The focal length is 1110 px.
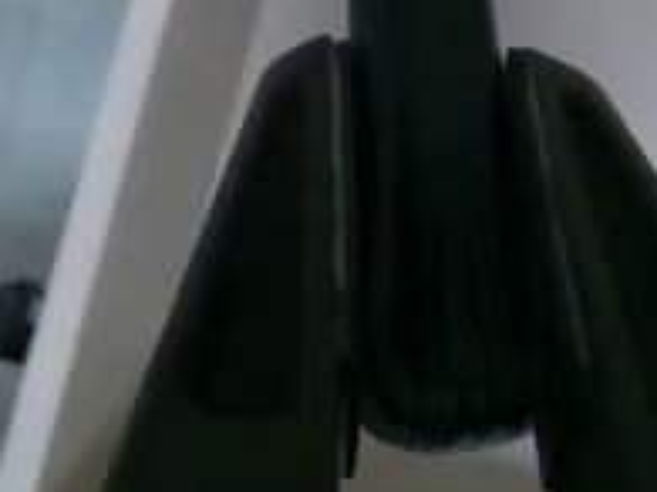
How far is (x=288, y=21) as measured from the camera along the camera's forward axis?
21.21 inches

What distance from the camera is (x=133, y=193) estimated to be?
43.6cm

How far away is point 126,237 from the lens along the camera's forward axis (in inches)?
17.25

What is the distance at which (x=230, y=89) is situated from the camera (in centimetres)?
51.1

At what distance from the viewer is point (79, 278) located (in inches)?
16.65

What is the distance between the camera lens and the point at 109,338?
17.51 inches

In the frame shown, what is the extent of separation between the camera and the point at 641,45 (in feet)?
1.709
